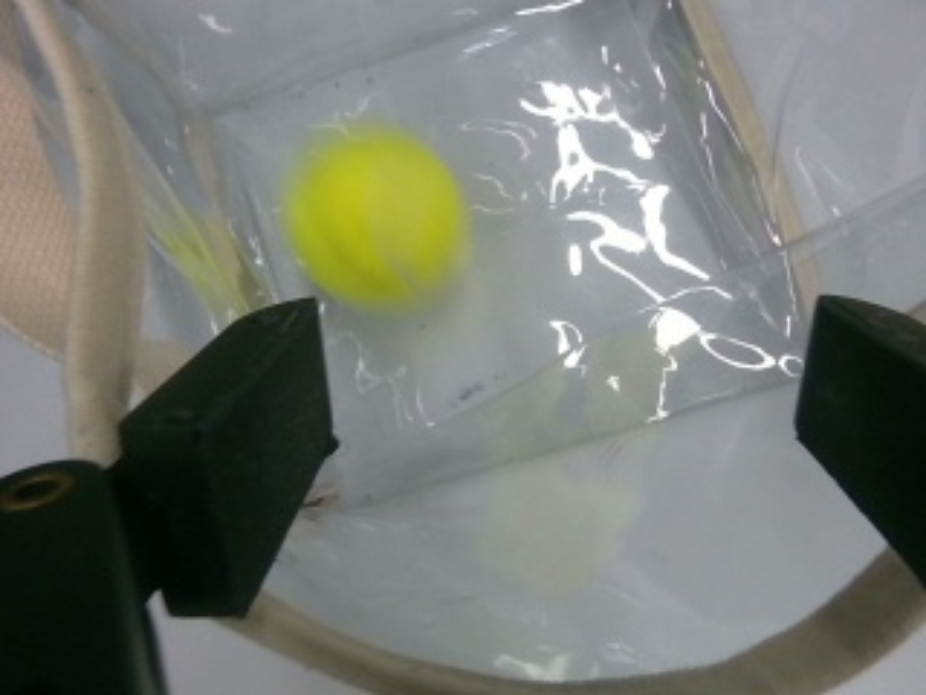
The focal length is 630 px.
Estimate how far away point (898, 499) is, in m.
0.081
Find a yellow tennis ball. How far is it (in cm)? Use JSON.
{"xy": [374, 209], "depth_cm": 27.0}
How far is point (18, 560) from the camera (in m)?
0.055
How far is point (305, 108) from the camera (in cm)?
29.8
